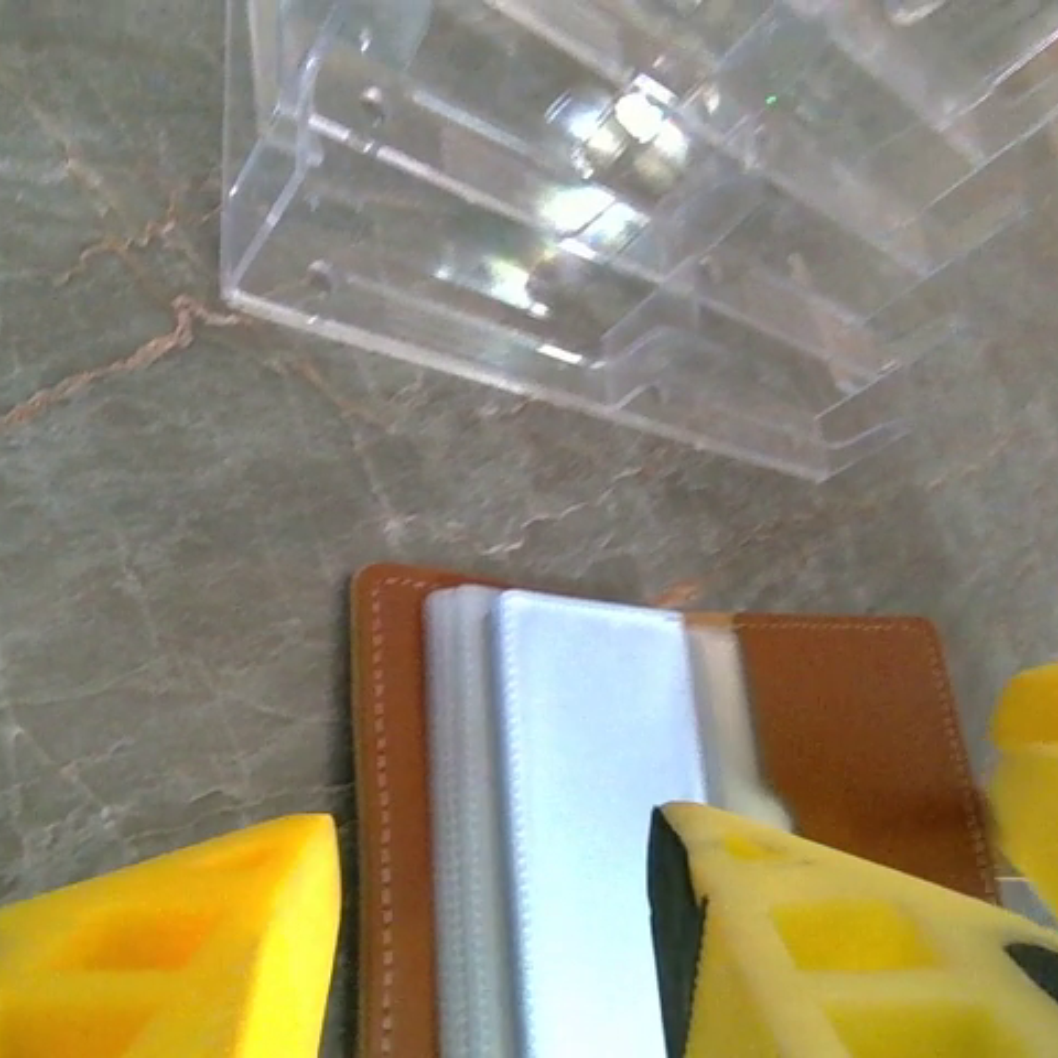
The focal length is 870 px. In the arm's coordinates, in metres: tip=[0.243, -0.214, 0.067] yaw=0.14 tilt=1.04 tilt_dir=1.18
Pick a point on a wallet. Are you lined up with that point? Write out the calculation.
Wallet: at (860, 750)
Going straight down, the gripper lands at: (261, 863)
Gap right in the image ≈ 0.157 m
Gap up in the image ≈ 0.028 m
Image right, in the arm's axes = (cos(yaw), sin(yaw)) = (cos(0.14), sin(0.14)) = (0.990, 0.140)
Image up, in the arm's axes = (-sin(yaw), cos(yaw)) = (-0.140, 0.990)
Move = gap right × image right + gap up × image up = 0.157 × (0.990, 0.140) + 0.028 × (-0.140, 0.990) = (0.152, 0.050) m
Target = tip + move = (0.243, -0.214) + (0.152, 0.050) = (0.395, -0.164) m
Length of the move = √(0.152² + 0.050²) = 0.160 m
Lined up (within 0.02 m)? 0.160 ≥ 0.02, so no
